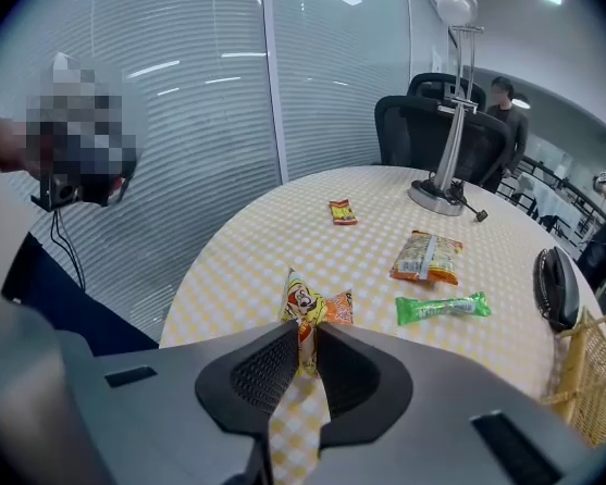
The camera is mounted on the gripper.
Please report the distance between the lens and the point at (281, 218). 32.8 centimetres
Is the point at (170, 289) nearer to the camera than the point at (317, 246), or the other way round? the point at (317, 246)
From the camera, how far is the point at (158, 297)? 56.9 centimetres
